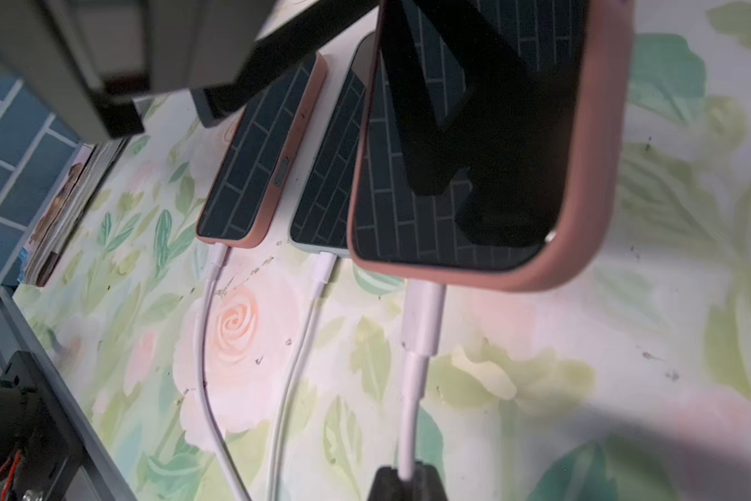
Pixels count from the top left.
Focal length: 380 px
To point my fingers straight at the phone at [252, 175], up or down in my image?
up

Measured only along the gripper's pointing direction, how far away from the fingertips is the phone at [252, 175], in inches? Leave out the unit.
7.9

Should you shift left or right to be lined up with the phone at [252, 175]?
left

